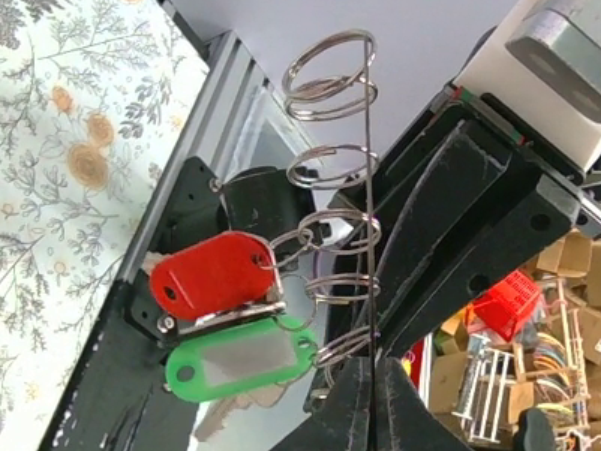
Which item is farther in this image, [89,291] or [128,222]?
[128,222]

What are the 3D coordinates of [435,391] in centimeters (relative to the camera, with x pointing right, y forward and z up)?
(65.7, 303.3, -80.9)

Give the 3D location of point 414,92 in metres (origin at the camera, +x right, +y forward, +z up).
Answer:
(0.148, 0.834, 0.171)

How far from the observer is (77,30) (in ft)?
1.967

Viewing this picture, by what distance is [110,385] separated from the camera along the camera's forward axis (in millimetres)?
513

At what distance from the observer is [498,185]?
0.226m

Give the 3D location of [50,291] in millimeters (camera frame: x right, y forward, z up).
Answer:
(-181, 497, -50)

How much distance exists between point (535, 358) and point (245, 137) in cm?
328.3

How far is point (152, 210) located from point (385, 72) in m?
0.367

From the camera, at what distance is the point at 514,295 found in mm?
3390

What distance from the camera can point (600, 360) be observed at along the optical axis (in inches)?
148.73

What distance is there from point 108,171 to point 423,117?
15.66 inches

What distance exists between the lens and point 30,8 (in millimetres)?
563

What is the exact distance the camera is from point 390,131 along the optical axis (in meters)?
0.886

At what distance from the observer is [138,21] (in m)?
0.673

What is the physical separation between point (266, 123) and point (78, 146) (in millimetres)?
299

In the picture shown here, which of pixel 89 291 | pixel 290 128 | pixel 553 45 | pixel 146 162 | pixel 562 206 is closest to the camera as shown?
pixel 553 45

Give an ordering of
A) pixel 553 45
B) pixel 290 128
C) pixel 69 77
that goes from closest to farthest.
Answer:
pixel 553 45 < pixel 69 77 < pixel 290 128

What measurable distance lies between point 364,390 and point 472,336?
3349 mm

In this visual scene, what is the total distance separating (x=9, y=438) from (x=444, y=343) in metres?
3.040

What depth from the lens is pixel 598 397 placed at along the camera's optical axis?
360.9cm

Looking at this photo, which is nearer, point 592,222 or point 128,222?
point 592,222

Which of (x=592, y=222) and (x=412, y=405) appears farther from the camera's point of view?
(x=592, y=222)
